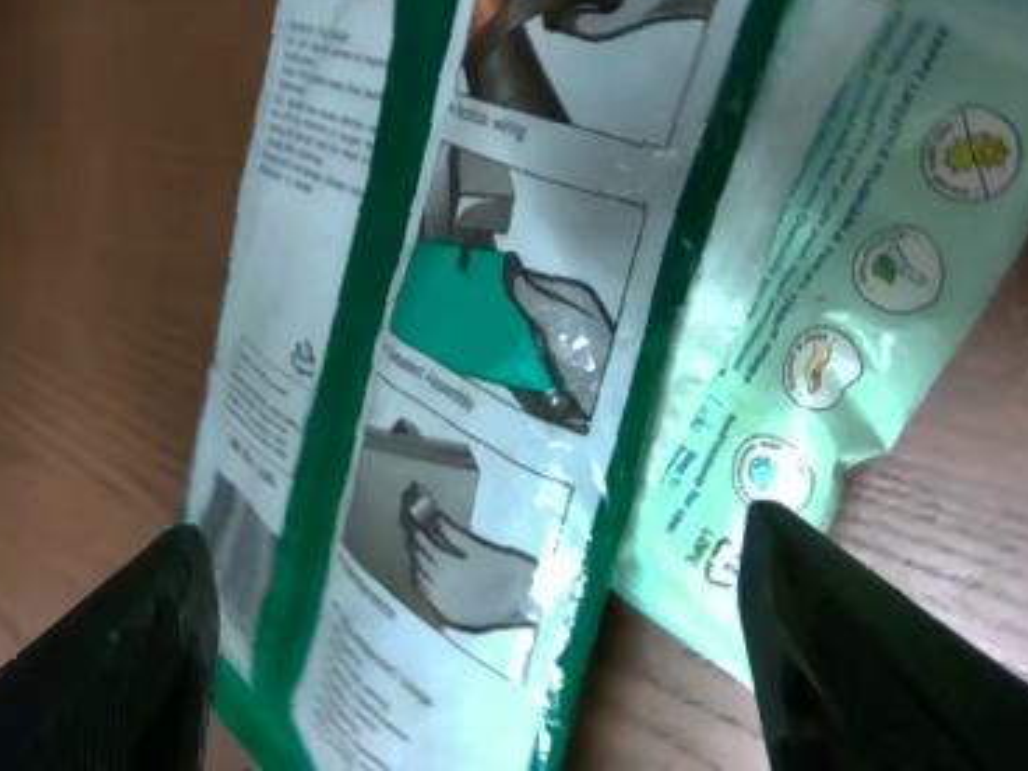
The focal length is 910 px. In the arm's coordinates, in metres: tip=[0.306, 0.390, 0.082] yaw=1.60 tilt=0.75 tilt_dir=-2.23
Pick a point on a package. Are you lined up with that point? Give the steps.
Package: pixel (1007, 57)
Where the gripper would land, going straight down: (685, 489)
Gap right in the picture: about 0.046 m
Gap up in the picture: about 0.064 m
Picture right, in the arm's axes = (cos(yaw), sin(yaw)) = (cos(1.60), sin(1.60)) = (-0.029, 1.000)
Picture up, in the arm's axes = (-sin(yaw), cos(yaw)) = (-1.000, -0.029)
Move = gap right * picture right + gap up * picture up = 0.046 * (-0.029, 1.000) + 0.064 * (-1.000, -0.029) = (-0.065, 0.044) m
Target = tip + move = (0.306, 0.390) + (-0.065, 0.044) = (0.241, 0.434) m
Length of the move = sqrt((-0.065)^2 + 0.044^2) = 0.078 m
Lined up (within 0.02 m)? 0.078 >= 0.02, so no
